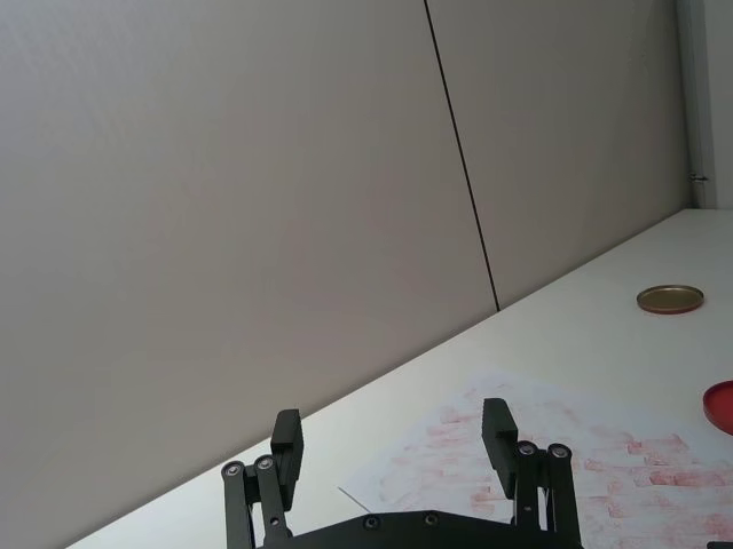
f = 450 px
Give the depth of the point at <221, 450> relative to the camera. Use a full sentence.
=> From the lens, the point at <221, 450> is about 45.8 centimeters away.
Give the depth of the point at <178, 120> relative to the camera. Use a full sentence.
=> From the lens, the point at <178, 120> is about 39.8 centimeters away.
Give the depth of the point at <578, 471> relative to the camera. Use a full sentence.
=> From the lens, the point at <578, 471> is about 30.0 centimeters away.
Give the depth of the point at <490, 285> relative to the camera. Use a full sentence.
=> From the lens, the point at <490, 285> is about 59.8 centimeters away.
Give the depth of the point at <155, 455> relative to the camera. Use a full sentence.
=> From the lens, the point at <155, 455> is about 43.2 centimeters away.
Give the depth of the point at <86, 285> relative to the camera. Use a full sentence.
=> From the lens, the point at <86, 285> is about 38.5 centimeters away.
